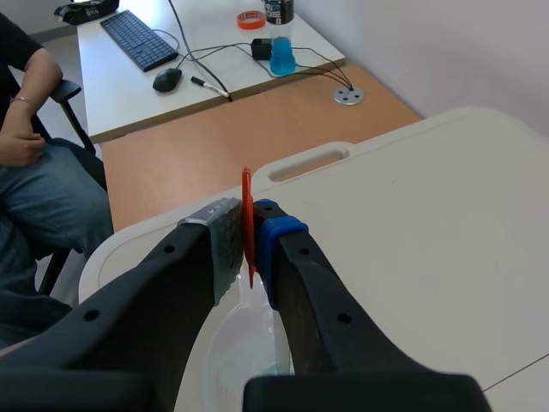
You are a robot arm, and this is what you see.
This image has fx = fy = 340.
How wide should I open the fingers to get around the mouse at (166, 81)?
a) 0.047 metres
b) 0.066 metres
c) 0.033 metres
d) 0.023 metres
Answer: b) 0.066 metres
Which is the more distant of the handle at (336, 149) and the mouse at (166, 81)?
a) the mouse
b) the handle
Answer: a) the mouse
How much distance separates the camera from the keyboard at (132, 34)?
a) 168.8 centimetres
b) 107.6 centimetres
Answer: b) 107.6 centimetres
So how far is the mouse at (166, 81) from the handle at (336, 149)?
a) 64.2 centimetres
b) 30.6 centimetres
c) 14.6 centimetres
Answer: a) 64.2 centimetres
